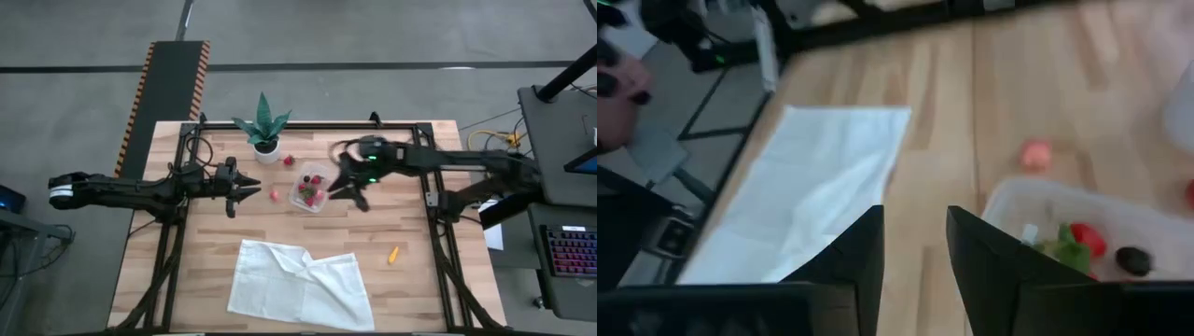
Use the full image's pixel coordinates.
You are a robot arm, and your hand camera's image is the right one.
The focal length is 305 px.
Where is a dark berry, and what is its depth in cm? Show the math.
Position in the image: (1131, 260)
Edge pixels: (1128, 272), (1139, 248)
Size in pixels = √((1139 - 1128)² + (272 - 248)²) = 26 px
Real size ≈ 2.1 cm
Depth = focal length · real size / size in pixels = 305 · 2.1 / 26 = 24.6 cm
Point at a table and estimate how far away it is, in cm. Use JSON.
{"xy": [914, 247], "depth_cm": 32.5}
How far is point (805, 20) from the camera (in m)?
0.663
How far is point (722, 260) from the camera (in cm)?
37.8
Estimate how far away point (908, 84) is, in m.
0.484
